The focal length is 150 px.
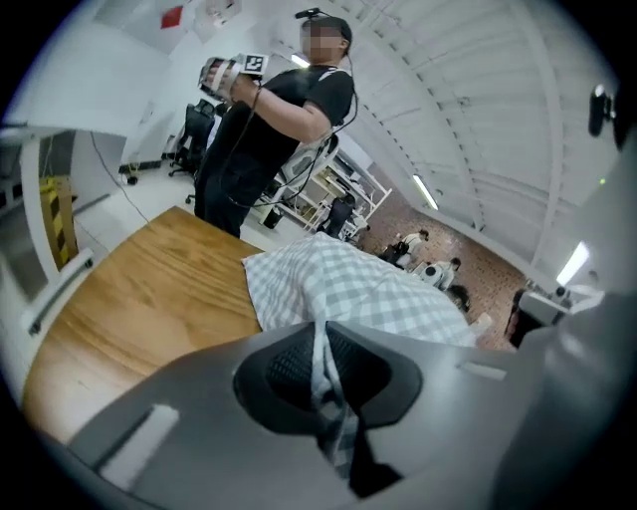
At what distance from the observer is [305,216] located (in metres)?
3.345

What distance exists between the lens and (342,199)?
7.481 feet

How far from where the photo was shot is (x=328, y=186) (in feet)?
10.275

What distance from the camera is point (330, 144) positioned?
2.503ft

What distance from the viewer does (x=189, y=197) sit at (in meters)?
1.347

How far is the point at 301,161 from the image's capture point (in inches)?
28.27

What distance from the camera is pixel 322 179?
9.897ft

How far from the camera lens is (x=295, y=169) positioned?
739mm
